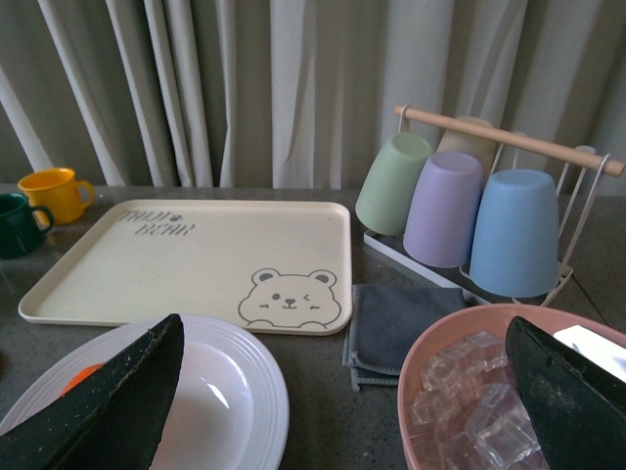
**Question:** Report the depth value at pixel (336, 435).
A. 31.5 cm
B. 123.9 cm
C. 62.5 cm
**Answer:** A.

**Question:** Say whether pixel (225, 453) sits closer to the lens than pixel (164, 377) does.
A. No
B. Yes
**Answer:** A.

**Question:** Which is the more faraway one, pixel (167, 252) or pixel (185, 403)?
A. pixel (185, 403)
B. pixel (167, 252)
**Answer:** B.

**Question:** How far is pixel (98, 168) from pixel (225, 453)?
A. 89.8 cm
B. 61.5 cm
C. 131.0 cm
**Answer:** B.

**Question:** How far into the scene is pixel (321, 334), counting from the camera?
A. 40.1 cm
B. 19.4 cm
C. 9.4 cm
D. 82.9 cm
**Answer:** A.

